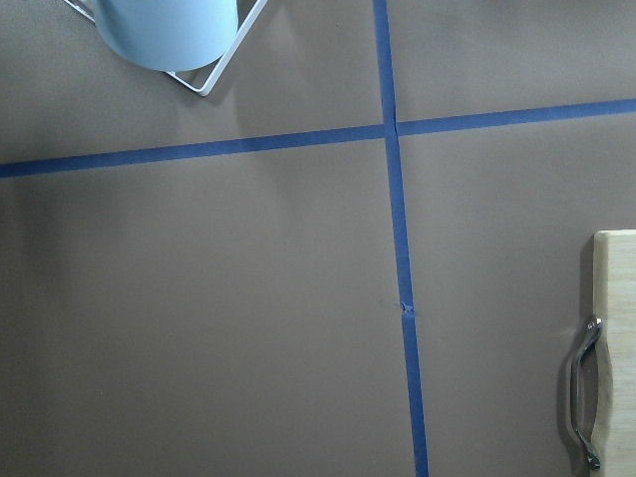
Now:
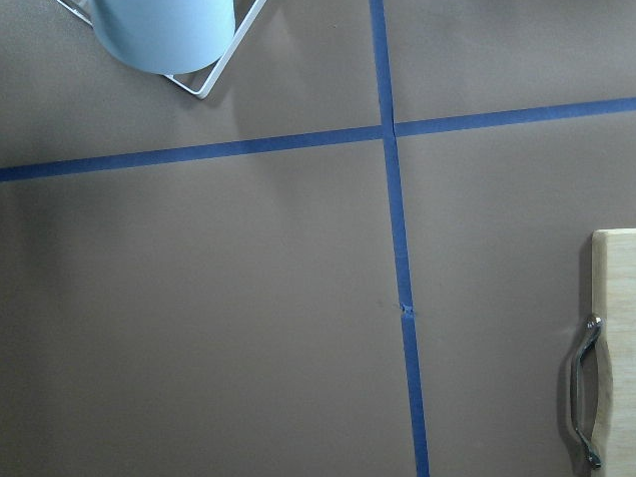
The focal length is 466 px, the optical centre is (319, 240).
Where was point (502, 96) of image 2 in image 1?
[504, 96]
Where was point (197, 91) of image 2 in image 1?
[199, 89]
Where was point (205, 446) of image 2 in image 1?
[205, 444]
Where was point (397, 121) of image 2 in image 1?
[399, 120]
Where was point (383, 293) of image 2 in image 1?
[383, 292]
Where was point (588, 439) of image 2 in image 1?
[587, 440]
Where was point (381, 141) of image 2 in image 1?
[383, 140]
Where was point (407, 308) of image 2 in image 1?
[407, 307]
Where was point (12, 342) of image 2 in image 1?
[12, 338]
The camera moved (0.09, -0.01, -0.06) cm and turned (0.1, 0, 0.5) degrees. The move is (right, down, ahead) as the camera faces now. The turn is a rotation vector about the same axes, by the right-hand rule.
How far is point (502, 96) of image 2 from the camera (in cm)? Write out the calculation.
In image 1: (504, 96)
Lens distortion: small
With the camera's turn undone = (504, 96) rotated by (-0.1, 0, -0.5) degrees = (503, 95)
Shift in x = 503 − 502 = 1 px, too small to triangulate
Depth ≈ 34.2 cm
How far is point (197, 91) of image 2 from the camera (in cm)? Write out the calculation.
In image 1: (199, 89)
Lens distortion: small
With the camera's turn undone = (199, 89) rotated by (-0.1, 0, -0.5) degrees = (198, 91)
Shift in x = 198 − 197 = 1 px, too small to triangulate
Depth ≈ 34.0 cm
